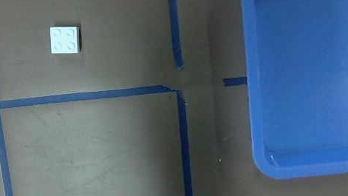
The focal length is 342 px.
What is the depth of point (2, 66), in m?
0.476
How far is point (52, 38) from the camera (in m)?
0.464
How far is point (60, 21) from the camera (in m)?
0.464
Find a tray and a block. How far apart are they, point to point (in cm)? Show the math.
Tray: pixel (304, 59), depth ≈ 45.6 cm
Block: pixel (66, 40), depth ≈ 46.3 cm
Offset in the image plane ≈ 32.1 cm
Depth offset = 46.3 - 45.6 = 0.7 cm
Straight-line distance = √(offset in the image plane² + depth offset²) = √(32.1² + 0.7²) = 32.1 cm
